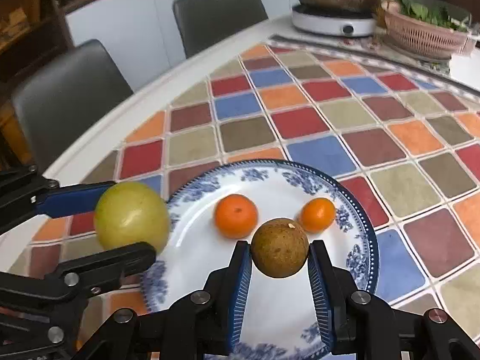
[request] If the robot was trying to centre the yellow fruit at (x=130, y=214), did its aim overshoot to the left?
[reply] No
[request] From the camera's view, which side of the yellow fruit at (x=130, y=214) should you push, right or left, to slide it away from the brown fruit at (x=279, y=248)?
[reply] Right
